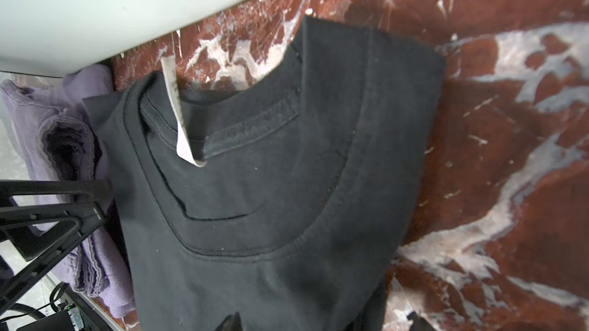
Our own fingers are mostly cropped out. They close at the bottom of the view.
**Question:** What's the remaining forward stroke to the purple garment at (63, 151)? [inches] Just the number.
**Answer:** 6.2

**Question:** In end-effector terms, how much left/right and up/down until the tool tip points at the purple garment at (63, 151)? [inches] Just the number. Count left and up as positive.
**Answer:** [9.1, 0.4]

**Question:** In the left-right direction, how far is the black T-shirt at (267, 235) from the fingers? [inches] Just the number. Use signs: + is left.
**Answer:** 0.9

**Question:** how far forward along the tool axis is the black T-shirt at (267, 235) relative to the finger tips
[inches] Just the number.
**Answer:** 1.3

